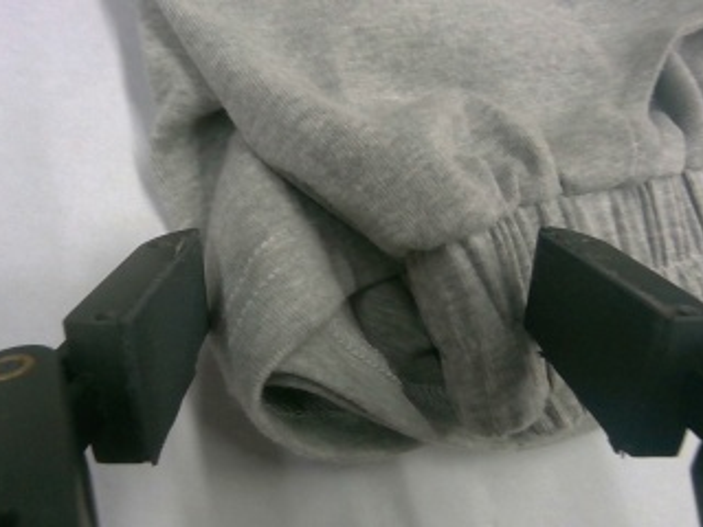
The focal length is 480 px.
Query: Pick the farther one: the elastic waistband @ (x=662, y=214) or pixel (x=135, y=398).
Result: the elastic waistband @ (x=662, y=214)
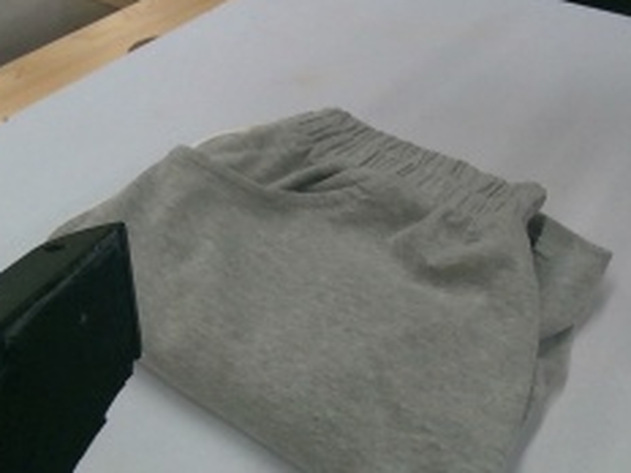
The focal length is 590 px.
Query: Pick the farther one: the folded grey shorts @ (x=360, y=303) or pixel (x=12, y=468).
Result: the folded grey shorts @ (x=360, y=303)
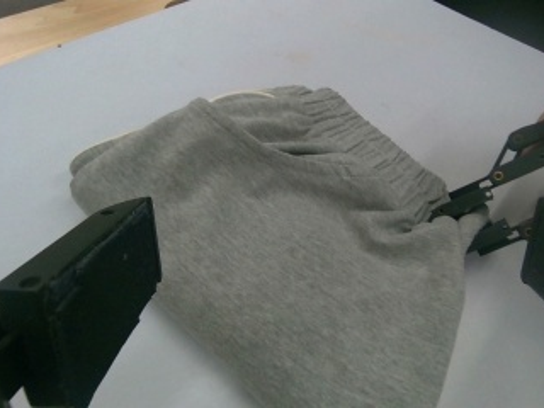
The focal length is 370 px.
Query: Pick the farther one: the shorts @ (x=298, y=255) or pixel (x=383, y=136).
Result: pixel (x=383, y=136)
